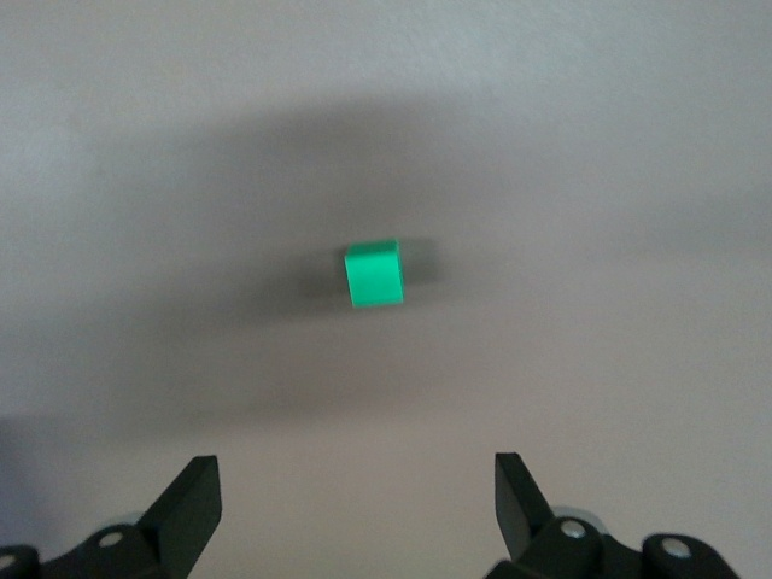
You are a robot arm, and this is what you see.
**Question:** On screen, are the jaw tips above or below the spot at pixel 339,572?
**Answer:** Above

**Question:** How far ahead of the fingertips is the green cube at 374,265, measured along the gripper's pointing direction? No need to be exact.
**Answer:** Approximately 165 mm

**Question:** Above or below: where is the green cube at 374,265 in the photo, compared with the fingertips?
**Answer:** Above

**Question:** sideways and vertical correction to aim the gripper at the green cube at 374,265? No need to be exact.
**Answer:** Right 2 mm and up 58 mm

